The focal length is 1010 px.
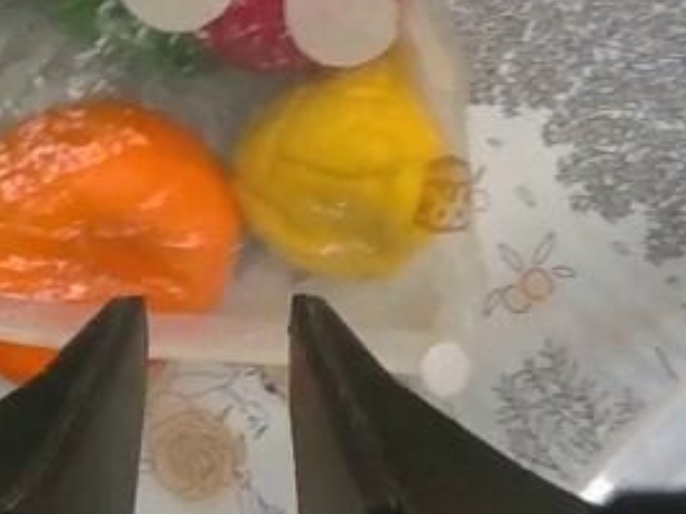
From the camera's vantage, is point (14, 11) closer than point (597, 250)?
Yes

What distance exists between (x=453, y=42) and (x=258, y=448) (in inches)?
5.58

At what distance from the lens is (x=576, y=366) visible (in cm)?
32.0

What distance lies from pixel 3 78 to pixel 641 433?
0.168 metres

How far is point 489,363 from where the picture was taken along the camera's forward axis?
31.9 cm

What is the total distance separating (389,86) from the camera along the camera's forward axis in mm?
258

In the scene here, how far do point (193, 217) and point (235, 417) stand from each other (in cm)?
8.2

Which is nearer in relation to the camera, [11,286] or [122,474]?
[122,474]

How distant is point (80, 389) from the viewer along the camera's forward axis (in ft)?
0.337

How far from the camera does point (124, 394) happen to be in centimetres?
11.8

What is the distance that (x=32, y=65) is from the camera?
24.2cm

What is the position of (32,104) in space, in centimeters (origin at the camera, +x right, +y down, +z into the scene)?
(-7.8, -3.8, 24.6)

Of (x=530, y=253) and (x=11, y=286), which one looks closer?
(x=11, y=286)

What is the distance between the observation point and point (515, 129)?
1.073 ft

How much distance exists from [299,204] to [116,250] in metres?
0.050

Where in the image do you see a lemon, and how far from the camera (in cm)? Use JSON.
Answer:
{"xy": [340, 170], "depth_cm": 26.2}

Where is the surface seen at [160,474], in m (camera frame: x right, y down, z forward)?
(-0.057, 0.067, 0.312)

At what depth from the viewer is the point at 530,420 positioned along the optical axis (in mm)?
318
